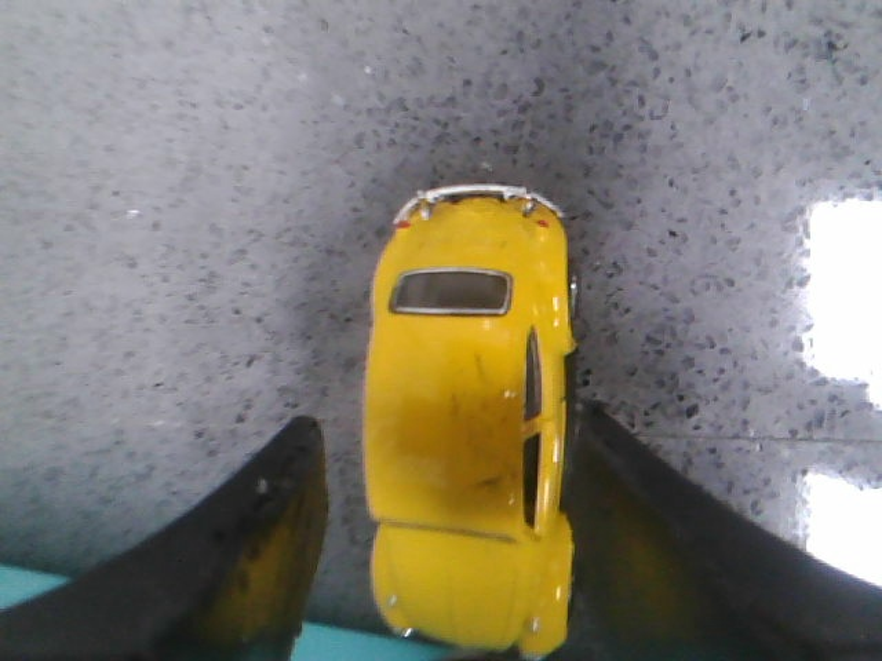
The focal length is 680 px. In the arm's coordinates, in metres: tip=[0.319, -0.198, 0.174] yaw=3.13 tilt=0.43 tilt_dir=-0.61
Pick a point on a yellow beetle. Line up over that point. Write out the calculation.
Yellow beetle: at (469, 439)
Where the gripper would land: (450, 483)
Gap right in the picture ≈ 0.003 m
Gap up in the picture ≈ 0.008 m
Picture right, in the arm's axes = (cos(yaw), sin(yaw)) = (cos(3.13), sin(3.13)) = (-1.000, 0.012)
Picture up, in the arm's axes = (-sin(yaw), cos(yaw)) = (-0.012, -1.000)
Move = gap right * picture right + gap up * picture up = 0.003 * (-1.000, 0.012) + 0.008 * (-0.012, -1.000) = (-0.003, -0.008) m
Goal = tip + move = (0.319, -0.198) + (-0.003, -0.008) = (0.316, -0.206) m
Length of the move = sqrt((-0.003)^2 + (-0.008)^2) = 0.009 m
Lined up already (within 0.02 m)? 0.009 < 0.02, so yes
